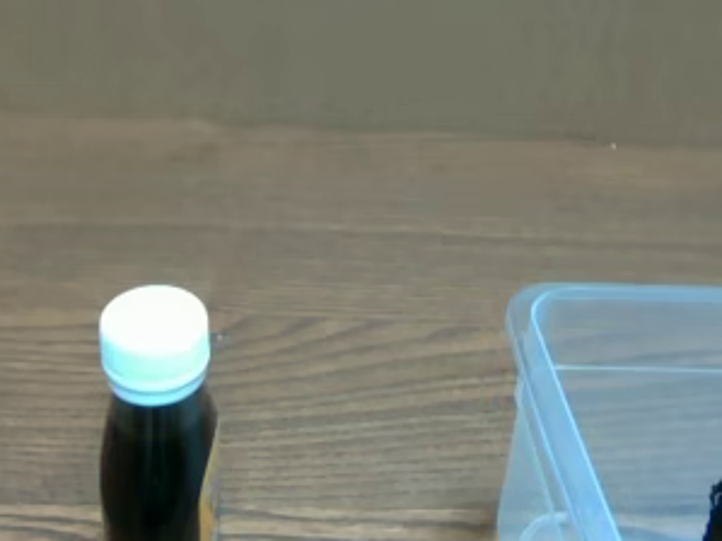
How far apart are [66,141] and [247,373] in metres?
0.283

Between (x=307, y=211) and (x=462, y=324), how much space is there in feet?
0.450

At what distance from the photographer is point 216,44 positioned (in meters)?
0.569

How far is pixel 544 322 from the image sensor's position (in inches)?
10.33

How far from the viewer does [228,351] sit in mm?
377

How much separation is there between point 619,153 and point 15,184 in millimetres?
442

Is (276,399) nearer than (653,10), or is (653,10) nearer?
(276,399)

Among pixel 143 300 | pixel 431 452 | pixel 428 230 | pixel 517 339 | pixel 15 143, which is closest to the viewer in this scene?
pixel 143 300

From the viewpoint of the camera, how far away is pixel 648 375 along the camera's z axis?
0.282 meters

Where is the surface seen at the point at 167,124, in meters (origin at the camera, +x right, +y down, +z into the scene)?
(-0.148, -0.112, 0.590)

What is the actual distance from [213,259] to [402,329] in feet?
0.383

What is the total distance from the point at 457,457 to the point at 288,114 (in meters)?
0.351

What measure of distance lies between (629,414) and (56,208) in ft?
1.147

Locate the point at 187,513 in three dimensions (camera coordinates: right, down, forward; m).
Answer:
(-0.050, 0.070, 0.228)

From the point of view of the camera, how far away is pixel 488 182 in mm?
552

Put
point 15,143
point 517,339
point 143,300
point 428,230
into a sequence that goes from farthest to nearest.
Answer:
1. point 15,143
2. point 428,230
3. point 517,339
4. point 143,300

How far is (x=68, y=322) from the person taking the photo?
383mm

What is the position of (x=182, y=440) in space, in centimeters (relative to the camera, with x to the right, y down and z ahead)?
(-5.0, 4.7, 21.8)

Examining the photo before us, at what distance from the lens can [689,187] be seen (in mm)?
575

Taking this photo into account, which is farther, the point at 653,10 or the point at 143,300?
the point at 653,10

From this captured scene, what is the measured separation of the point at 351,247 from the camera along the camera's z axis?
0.465 metres

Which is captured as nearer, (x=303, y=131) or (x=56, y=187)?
(x=56, y=187)

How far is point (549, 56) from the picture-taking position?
590 mm
